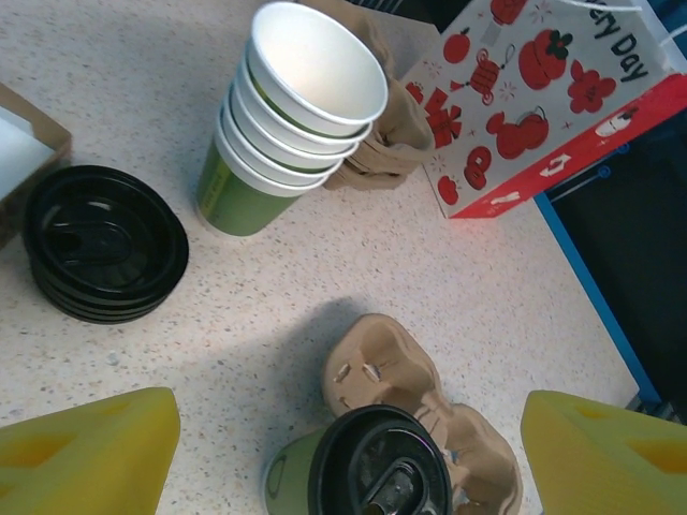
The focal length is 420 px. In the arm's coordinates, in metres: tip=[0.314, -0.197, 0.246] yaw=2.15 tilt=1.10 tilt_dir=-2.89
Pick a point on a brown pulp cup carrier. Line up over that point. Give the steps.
Brown pulp cup carrier: pixel (378, 365)
Spot straight below the gripper: (153, 467)
Error right in the picture ≈ 0.170 m
Error up in the picture ≈ 0.090 m
Picture right, in the arm's axes = (cos(yaw), sin(yaw)) = (cos(2.15), sin(2.15)) = (-0.547, 0.837)
Picture up, in the arm's axes = (-sin(yaw), cos(yaw)) = (-0.837, -0.547)
Move = error right × picture right + error up × picture up = 0.170 × (-0.547, 0.837) + 0.090 × (-0.837, -0.547) = (-0.168, 0.093) m
Target = tip + move = (0.314, -0.197) + (-0.168, 0.093) = (0.146, -0.104) m
Distance to move = √((-0.168)² + 0.093²) = 0.192 m
Lined up before moving (within 0.02 m)? 0.192 ≥ 0.02, so no
